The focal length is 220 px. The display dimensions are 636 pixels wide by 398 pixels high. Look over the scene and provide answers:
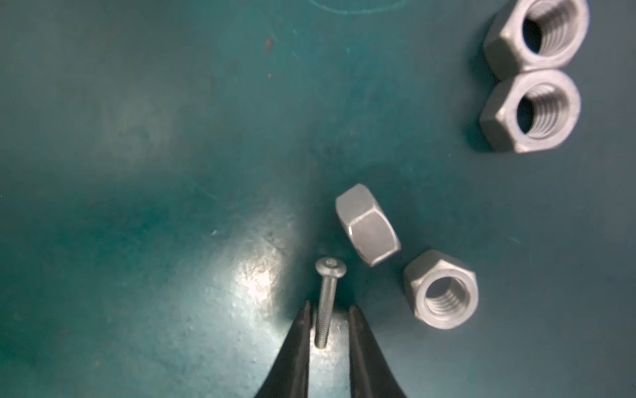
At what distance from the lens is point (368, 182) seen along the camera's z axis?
0.091 m

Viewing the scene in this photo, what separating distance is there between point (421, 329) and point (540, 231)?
63 mm

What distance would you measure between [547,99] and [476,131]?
2.3cm

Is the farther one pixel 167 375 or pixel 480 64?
pixel 167 375

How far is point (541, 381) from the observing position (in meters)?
0.101

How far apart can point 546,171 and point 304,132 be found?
97 mm

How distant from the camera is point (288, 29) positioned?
8.3 cm

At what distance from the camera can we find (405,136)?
88 mm

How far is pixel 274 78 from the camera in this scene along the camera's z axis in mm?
86

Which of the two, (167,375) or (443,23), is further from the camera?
(167,375)

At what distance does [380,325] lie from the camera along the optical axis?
0.099 m

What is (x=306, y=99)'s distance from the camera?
8.7 centimetres

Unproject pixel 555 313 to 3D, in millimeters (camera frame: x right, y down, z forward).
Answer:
(100, 49, 97)

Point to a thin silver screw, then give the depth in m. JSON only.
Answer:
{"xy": [327, 296], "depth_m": 0.089}

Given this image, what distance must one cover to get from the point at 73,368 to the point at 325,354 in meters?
0.119

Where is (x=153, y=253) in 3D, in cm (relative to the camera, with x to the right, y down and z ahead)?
(-7.4, 2.5, 9.6)

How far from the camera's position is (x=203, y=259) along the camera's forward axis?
0.096 m
